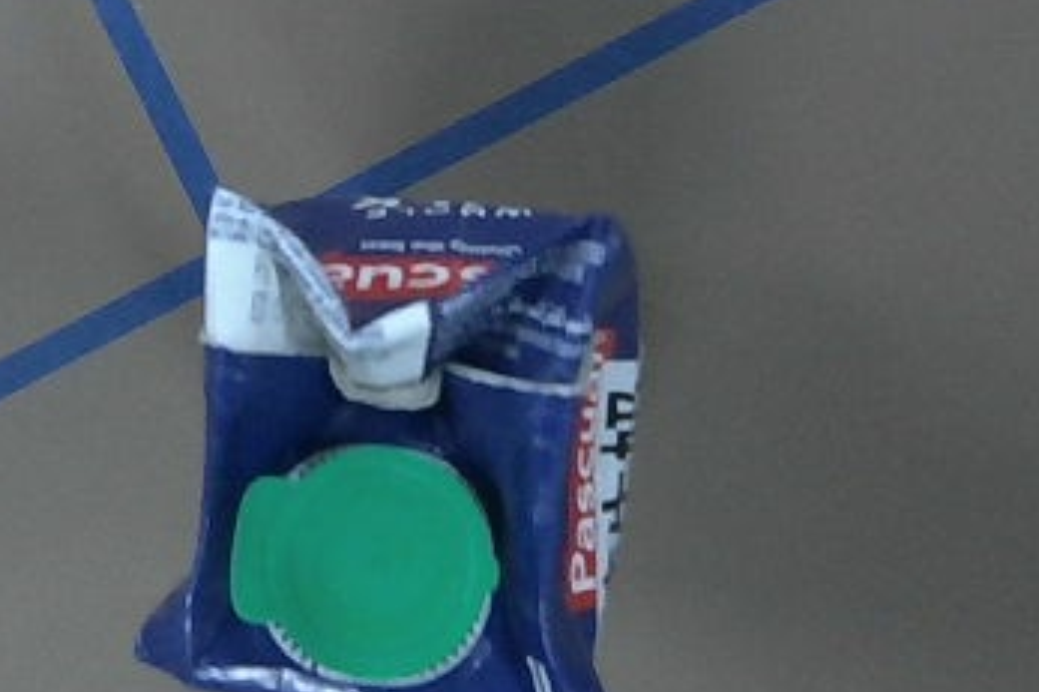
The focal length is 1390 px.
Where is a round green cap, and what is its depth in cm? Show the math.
Pixel: (366, 549)
Endpoints: (235, 548), (494, 577)
Size in pixels = √((494 − 235)² + (577 − 548)²) = 261 px
True size ≈ 3.5 cm
Depth = focal length × true size / size in pixels = 1390 × 3.5 / 261 = 18.6 cm
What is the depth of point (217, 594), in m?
0.19
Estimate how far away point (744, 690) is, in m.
0.37
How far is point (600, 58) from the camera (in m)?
0.38
